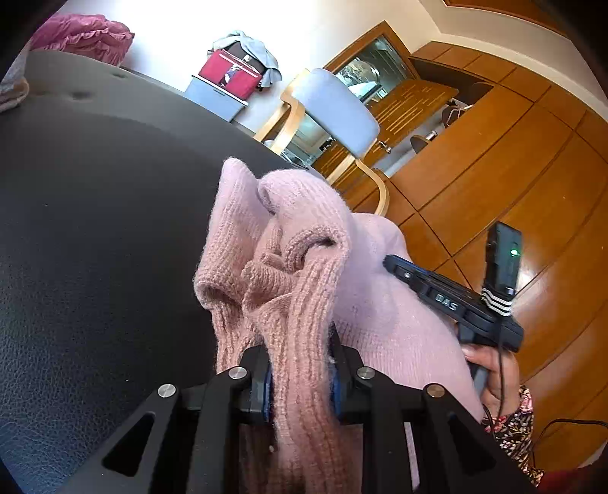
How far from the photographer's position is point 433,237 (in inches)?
46.10

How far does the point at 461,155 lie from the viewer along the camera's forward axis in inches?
43.68

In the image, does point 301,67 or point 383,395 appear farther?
point 301,67

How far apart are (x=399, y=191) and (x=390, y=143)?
885 millimetres

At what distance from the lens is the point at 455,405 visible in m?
0.06

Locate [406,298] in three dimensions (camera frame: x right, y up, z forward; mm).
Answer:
(96, -29, 191)

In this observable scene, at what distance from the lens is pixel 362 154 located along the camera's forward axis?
102.8 cm

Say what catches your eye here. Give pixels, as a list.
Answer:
- pink knitted sweater (379,304)
- black padded table (95,228)

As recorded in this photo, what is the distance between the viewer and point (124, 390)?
6.3 cm

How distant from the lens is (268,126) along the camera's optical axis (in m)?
0.84

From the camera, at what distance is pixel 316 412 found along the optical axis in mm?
74

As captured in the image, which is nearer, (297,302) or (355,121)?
(297,302)

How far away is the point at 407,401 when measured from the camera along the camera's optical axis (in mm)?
67

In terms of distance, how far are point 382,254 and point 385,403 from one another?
0.21 metres

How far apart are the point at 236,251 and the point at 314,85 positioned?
0.96m

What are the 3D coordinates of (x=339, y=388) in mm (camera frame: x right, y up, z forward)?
(15, -44, 75)

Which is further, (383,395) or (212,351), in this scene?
(212,351)

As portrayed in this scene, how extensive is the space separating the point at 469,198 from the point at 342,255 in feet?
4.54
